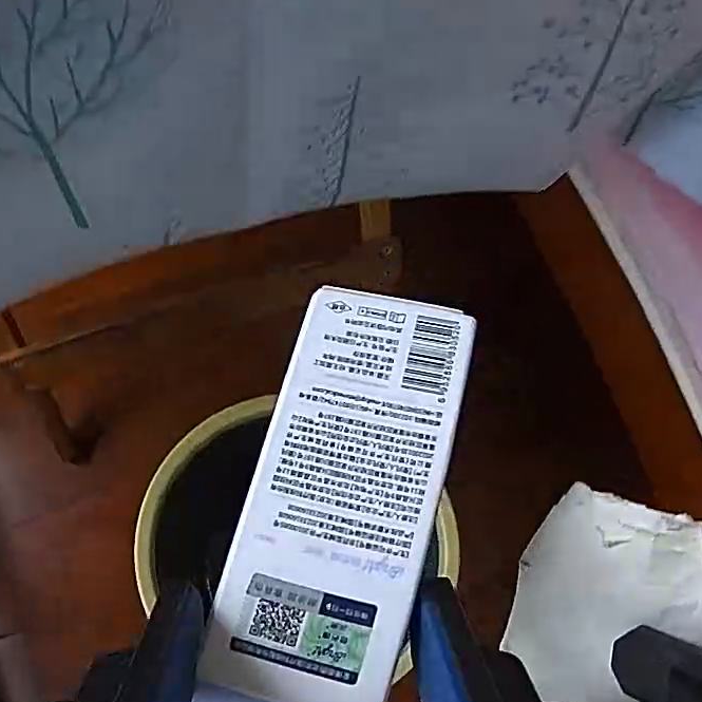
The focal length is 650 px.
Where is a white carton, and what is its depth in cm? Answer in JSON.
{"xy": [337, 524], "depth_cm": 11.8}
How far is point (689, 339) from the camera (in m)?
0.46
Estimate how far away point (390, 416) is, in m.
0.12
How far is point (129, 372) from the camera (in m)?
0.75
